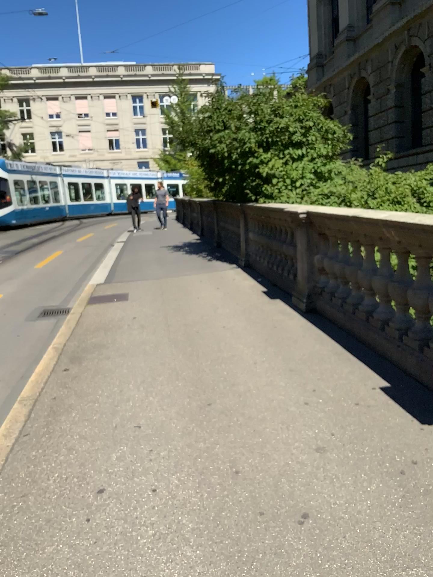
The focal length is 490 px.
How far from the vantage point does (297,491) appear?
218 cm

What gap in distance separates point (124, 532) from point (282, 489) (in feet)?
2.33

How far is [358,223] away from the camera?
377cm

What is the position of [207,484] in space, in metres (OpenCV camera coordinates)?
(-0.05, 0.93, 2.29)

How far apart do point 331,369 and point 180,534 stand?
5.96ft

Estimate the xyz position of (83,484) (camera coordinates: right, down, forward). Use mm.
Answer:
(-651, 961, 2367)

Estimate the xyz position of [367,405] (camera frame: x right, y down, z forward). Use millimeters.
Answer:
(894, 708, 2900)

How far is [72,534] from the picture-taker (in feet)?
6.66

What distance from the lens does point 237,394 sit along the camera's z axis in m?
3.21

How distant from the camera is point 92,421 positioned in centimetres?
300

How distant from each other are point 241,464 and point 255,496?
26 cm

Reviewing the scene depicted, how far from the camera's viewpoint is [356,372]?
11.1 ft

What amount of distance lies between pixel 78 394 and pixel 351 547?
215cm

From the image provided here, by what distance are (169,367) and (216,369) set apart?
385mm

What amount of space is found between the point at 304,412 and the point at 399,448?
0.60 metres

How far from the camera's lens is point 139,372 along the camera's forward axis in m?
3.72

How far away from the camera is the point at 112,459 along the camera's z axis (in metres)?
2.56

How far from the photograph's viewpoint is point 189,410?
306 centimetres
